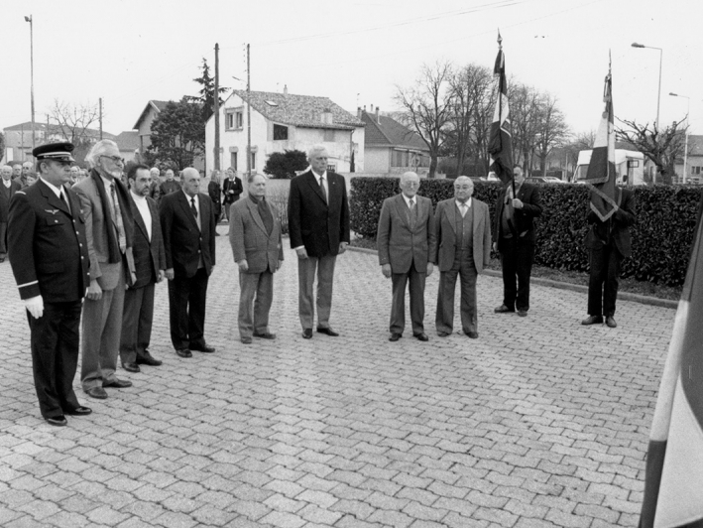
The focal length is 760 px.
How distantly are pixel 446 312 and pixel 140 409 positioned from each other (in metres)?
4.31

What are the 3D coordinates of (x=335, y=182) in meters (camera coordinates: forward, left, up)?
(9.33, 0.19, 1.00)

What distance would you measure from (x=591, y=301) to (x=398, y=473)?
6.15m

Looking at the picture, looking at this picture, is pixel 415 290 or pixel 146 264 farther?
pixel 415 290

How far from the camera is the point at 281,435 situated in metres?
5.66

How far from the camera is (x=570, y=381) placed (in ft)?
24.1

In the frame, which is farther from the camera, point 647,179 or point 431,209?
point 647,179

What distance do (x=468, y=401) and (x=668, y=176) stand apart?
1936 cm

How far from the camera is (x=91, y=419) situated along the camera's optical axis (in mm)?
5972

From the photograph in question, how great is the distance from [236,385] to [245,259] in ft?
7.06

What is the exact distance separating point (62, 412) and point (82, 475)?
1.26 meters

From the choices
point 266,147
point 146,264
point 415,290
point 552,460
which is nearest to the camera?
point 552,460

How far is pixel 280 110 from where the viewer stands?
64.3m

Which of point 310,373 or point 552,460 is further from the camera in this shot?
point 310,373

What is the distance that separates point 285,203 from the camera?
79.1 feet

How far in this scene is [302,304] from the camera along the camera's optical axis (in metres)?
9.21

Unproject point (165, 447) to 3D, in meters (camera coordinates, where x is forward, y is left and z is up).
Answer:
(5.37, 1.32, -1.29)

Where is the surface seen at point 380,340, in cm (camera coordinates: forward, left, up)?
(908, -34, -92)

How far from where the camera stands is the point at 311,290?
930cm

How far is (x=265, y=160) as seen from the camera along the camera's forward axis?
62.2 meters

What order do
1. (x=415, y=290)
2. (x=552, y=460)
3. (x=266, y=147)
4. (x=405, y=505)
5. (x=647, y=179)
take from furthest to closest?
(x=266, y=147) → (x=647, y=179) → (x=415, y=290) → (x=552, y=460) → (x=405, y=505)

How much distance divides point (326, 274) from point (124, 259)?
3.04 meters

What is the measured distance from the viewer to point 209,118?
218ft
